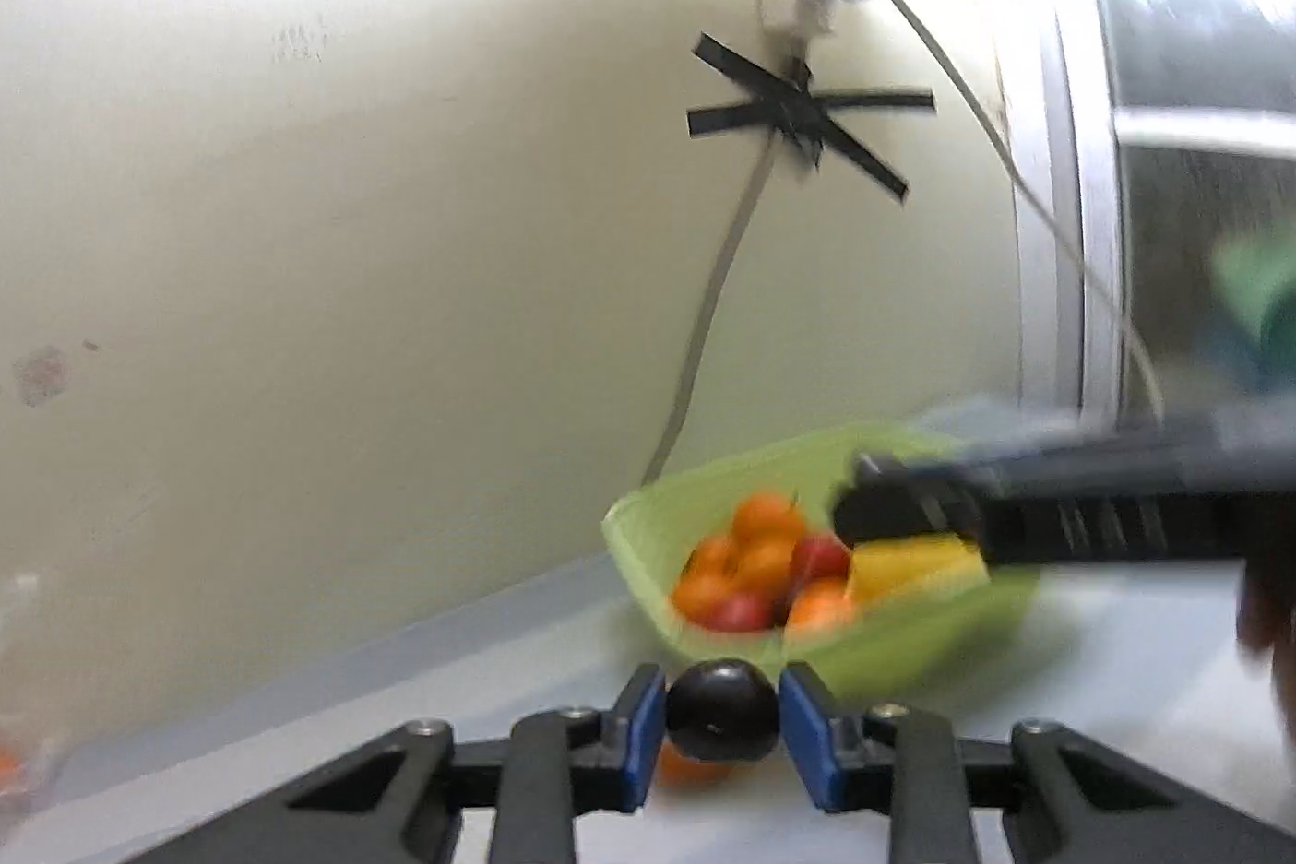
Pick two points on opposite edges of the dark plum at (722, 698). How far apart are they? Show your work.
Real size ≈ 2.3 cm
Edges: (722, 659), (722, 763)
Size in the image = 763 - 659 = 104 px
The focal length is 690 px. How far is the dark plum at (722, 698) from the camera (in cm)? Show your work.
Depth = focal length · real size / size in the image = 690 · 2.3 / 104 = 15.3 cm
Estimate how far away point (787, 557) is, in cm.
31.2
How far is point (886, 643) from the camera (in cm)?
23.0
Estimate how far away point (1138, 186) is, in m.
0.493
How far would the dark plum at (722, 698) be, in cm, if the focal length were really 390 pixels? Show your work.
Depth = focal length · real size / size in the image = 390 · 2.3 / 104 = 8.6 cm
